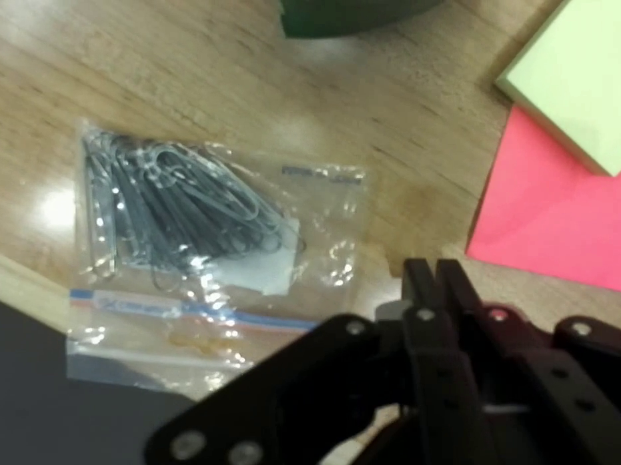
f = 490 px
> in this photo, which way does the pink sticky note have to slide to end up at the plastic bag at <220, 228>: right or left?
left
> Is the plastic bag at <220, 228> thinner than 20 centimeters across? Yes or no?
Yes.
